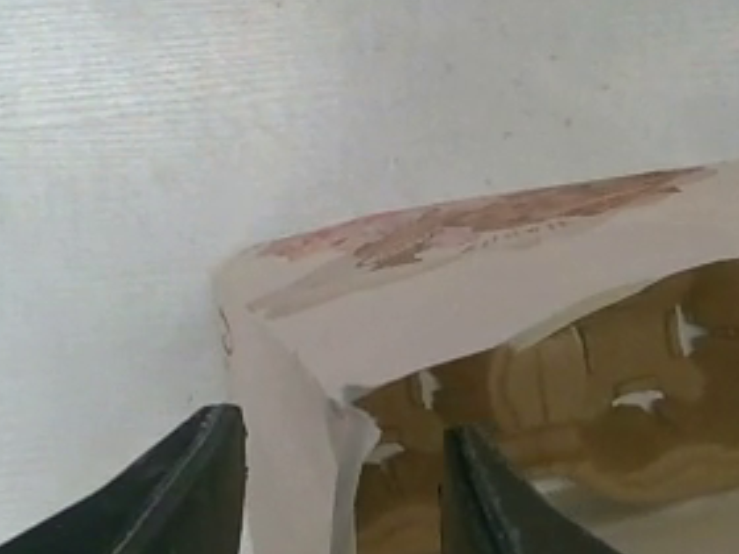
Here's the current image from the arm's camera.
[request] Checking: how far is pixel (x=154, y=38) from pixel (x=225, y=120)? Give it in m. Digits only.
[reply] 0.038
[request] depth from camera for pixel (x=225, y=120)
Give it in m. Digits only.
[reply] 0.382
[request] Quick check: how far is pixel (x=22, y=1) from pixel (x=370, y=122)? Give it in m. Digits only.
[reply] 0.131
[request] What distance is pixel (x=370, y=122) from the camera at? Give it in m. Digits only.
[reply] 0.392
